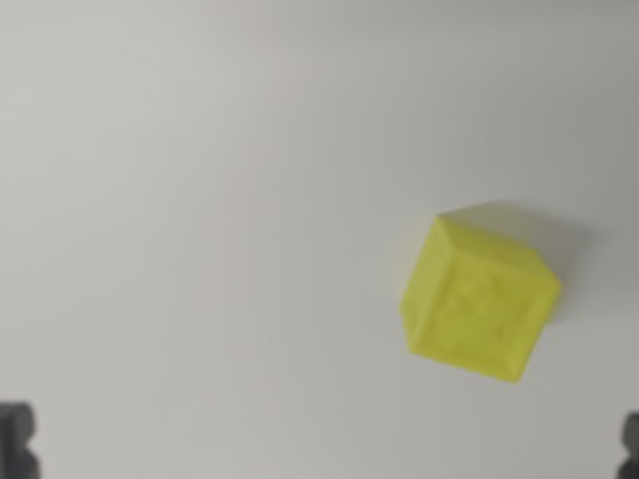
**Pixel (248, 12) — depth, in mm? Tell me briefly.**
Relative to the camera, pixel (248, 12) sits at a depth of 353 mm.

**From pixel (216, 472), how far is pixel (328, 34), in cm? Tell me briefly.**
The direct distance between pixel (216, 472) and pixel (328, 34) works out to 25.7 cm.

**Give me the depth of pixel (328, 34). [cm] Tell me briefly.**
The estimated depth of pixel (328, 34) from the camera is 35.5 cm.

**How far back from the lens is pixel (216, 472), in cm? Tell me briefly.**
In this image, the depth of pixel (216, 472) is roughly 43.8 cm.

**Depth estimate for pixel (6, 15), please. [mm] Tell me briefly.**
The camera sees pixel (6, 15) at a depth of 357 mm.

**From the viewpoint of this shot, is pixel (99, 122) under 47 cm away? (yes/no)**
yes

